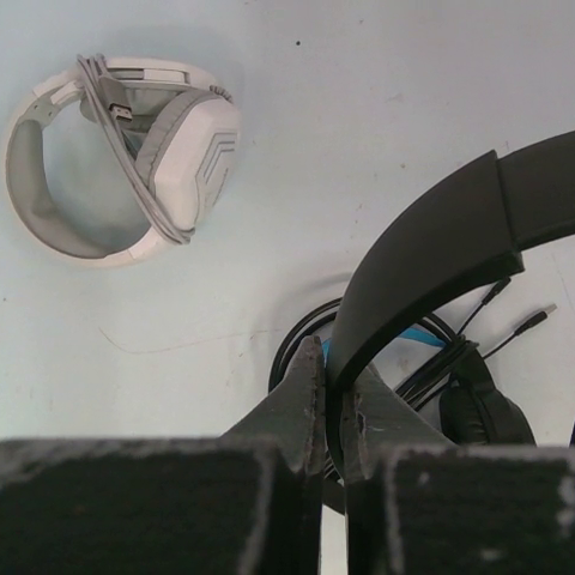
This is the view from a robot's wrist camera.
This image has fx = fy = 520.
1. Reading the photo left to right like a line of English text, do you come to the white headphones after or before the photo's centre?
A: after B: before
B
2. If arms enter from the left and right edges of the photo and the nearer arm always does the grasp, should the left arm take the white headphones?
A: no B: yes
B
